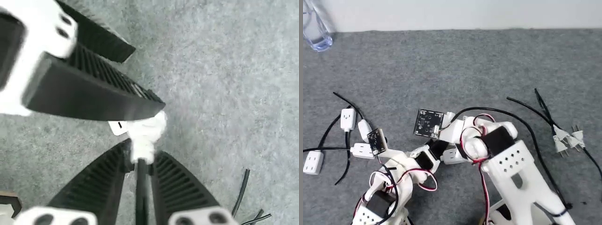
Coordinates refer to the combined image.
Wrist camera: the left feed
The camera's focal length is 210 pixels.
the small white moulded two-prong plug at column 149, row 131 distance from viewpoint = 11.5 cm
depth to pixel column 68, row 27 = 7.2 cm
depth at pixel column 223, row 111 = 26.9 cm
camera range to pixel column 164, row 145 = 25.2 cm
pixel column 161, row 154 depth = 11.3 cm
pixel column 244, row 117 farther than pixel column 185, row 218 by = 20.8 cm
pixel column 124, row 155 camera range = 11.1 cm
